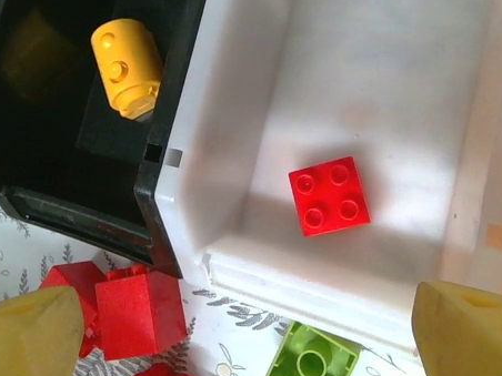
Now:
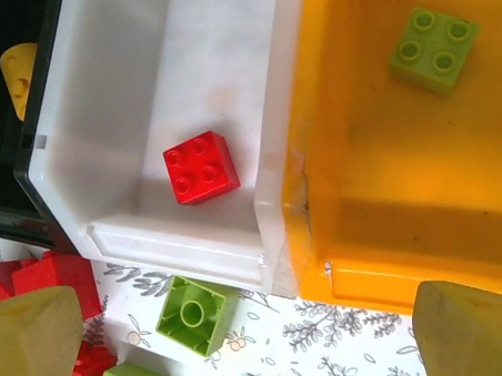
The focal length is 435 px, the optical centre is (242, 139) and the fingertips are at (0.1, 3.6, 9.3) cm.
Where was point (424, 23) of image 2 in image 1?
out of view
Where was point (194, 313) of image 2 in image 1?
[314, 365]
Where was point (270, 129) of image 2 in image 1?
out of view
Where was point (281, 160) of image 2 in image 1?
out of view
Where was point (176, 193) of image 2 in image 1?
[302, 224]
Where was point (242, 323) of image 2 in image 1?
out of view
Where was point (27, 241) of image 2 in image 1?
[114, 250]
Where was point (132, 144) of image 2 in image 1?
[245, 155]
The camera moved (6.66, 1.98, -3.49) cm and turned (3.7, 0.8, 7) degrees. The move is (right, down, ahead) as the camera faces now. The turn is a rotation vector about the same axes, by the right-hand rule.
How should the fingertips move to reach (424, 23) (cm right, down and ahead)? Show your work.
Match in image 1: out of view, so can't triangulate
Estimated depth ≈ 20.8 cm
Right of the camera = (x - centre x) · depth / focal length = (424 - 242) · 20.8 / 435 = 8.7 cm
Down from the camera = (y - centre y) · depth / focal length = (23 - 139) · 20.8 / 435 = -5.5 cm
From the fingertips = (right, down, depth) - fingertips = (8.7, -5.5, 20.8) - (0.1, 3.6, 9.3) = (8.6, -9.1, 11.5) cm
Between the fingers? no
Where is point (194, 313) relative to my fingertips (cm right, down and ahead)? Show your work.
Match in image 1: (314, 365)
Lens distortion: small
Without the rotation = (314, 365) rotated by (-3.7, -0.8, -7) degrees = (340, 391)
Parallax in x = 340 - 194 = 146 px
Pixels from centre = 340 - 242 = 98 px
Depth = (focal length · move right - pixels from centre · move ahead) / parallax = (435 · 6.66 - 98 · (-3.49)) / 146 = (2897.1 - (-342.02)) / 146 = 3239.12 / 146 = 22.2 cm
Right of the camera = (x - centre x) · depth / focal length = (194 - 242) · 22.2 / 435 = -2.4 cm
Down from the camera = (y - centre y) · depth / focal length = (313 - 139) · 22.2 / 435 = 8.9 cm
From the fingertips = (right, down, depth) - fingertips = (-2.4, 8.9, 22.2) - (0.1, 3.6, 9.3) = (-2.5, 5.3, 12.9) cm
Between the fingers? no
